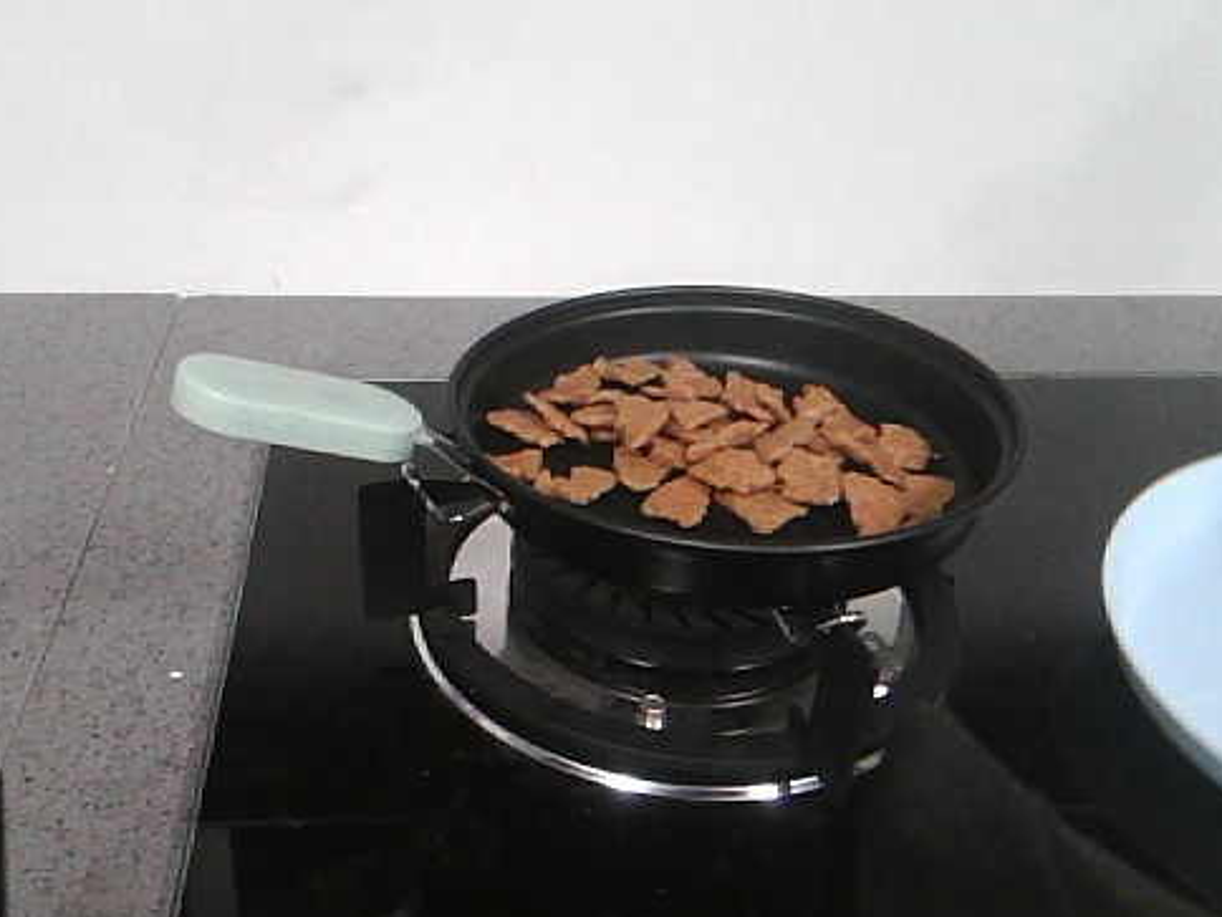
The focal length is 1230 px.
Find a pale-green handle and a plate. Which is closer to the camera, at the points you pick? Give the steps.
Pale-green handle: pixel (236, 397), depth ≈ 30.2 cm
Plate: pixel (1190, 557), depth ≈ 42.5 cm
Comparison: 30.2 < 42.5
Closer: pale-green handle
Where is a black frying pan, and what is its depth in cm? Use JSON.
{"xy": [887, 367], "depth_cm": 40.9}
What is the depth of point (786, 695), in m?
0.367
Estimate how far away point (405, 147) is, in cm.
60.1
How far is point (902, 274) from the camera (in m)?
0.650
